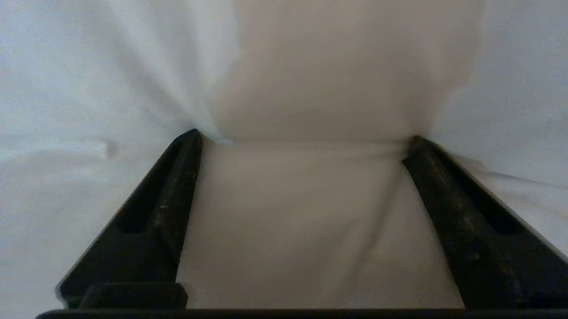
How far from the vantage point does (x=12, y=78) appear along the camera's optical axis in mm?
108

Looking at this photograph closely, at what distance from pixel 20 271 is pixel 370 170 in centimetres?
14.0

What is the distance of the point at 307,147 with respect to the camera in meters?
0.119

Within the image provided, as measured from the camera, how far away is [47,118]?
0.115m

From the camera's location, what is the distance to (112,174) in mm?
119

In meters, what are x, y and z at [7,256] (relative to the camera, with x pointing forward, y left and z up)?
(0.108, 0.106, -0.036)

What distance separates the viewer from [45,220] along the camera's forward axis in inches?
4.30

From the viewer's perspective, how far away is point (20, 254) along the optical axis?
10.7cm

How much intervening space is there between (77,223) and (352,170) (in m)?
0.110

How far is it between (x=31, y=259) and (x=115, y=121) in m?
0.061

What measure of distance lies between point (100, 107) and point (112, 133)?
0.011 m

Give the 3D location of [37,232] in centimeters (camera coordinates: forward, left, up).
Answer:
(10.9, 9.6, -2.8)

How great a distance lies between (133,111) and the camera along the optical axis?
0.394ft

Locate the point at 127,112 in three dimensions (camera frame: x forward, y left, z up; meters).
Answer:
(0.120, 0.067, 0.020)

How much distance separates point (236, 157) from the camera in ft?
0.377

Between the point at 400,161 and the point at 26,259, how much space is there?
0.152 meters

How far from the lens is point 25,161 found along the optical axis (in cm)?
11.3
